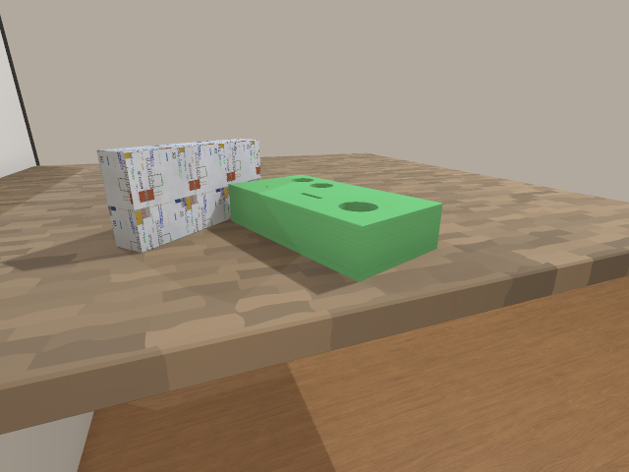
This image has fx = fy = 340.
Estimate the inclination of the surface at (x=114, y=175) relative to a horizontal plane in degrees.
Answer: 90 deg
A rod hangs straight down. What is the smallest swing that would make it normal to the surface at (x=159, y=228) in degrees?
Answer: 90 deg
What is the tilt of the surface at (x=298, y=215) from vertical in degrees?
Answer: 0 deg
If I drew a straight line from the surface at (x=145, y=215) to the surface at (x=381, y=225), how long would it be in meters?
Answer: 0.22m
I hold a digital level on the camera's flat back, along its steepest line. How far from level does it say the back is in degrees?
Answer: 71 deg
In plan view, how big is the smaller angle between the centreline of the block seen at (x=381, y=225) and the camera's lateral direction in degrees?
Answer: 50 deg
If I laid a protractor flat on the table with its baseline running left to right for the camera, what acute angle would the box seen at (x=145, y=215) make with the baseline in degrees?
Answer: 64 deg
